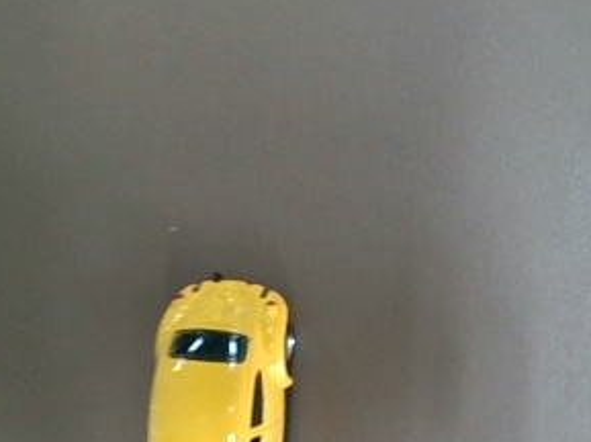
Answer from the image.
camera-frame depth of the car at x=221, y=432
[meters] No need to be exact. 0.25 m
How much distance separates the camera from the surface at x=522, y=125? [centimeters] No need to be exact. 27 cm
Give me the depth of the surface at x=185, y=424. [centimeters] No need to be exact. 25 cm
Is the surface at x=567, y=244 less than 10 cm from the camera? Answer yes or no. no
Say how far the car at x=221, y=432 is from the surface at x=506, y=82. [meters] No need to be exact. 0.15 m
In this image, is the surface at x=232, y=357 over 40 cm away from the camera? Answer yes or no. no
